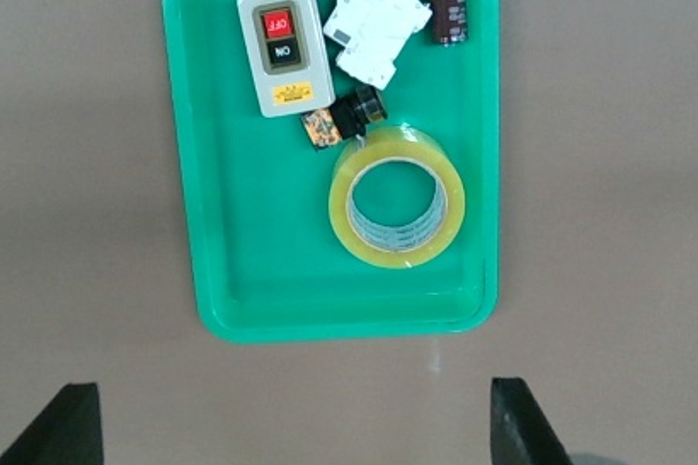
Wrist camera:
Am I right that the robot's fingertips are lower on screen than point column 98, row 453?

No.

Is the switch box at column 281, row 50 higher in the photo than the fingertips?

Yes.

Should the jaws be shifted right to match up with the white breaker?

Yes

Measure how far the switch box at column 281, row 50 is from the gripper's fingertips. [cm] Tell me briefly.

It's 36.2 cm.

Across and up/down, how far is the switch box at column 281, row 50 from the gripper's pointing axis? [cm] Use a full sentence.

It's 3.5 cm left and 10.3 cm up in the gripper's frame.

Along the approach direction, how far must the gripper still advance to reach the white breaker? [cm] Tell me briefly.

Looks like 36.1 cm.

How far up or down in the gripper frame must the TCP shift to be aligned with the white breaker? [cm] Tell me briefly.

11.7 cm up in the wrist view.

